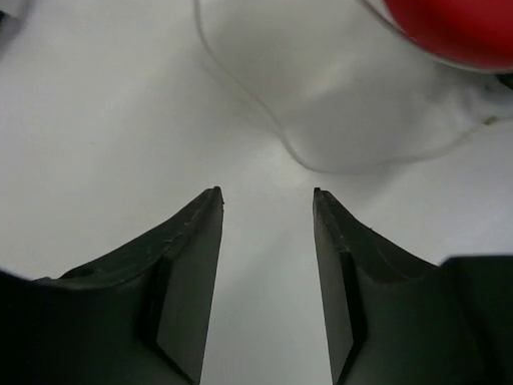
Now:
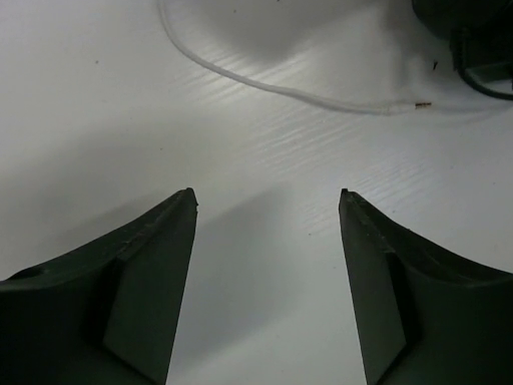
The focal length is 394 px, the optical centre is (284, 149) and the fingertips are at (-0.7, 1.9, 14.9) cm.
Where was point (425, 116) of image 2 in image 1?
[495, 127]
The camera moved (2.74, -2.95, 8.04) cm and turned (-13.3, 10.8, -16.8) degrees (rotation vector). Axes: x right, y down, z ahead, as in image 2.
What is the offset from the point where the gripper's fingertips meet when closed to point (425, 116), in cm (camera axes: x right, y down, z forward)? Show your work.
In image 1: (495, 127)
Lens distortion: small
Corrected for the turn = (495, 127) rotated by (13.3, -10.8, 16.8) degrees = (422, 88)
Parallax in y = 88 - 116 = -28 px
Pixels from centre = 88 - 149 = -61 px
Depth = (focal length * move down - pixels from centre * move ahead) / parallax = (394 * (-2.95) - (-61) * 8.04) / (-28) = (-1162.3 - (-490.44)) / (-28) = -671.86 / (-28) = 24.0 cm
Right of the camera = (x - centre x) * depth / focal length = (425 - 284) * 24.0 / 394 = 8.6 cm
Down from the camera = (y - centre y) * depth / focal length = (116 - 149) * 24.0 / 394 = -2.0 cm
From the fingertips = (right, down, depth) - fingertips = (8.6, -2.0, 24.0) - (-0.7, 1.9, 14.9) = (9.3, -3.9, 9.1) cm
Between the fingers? no
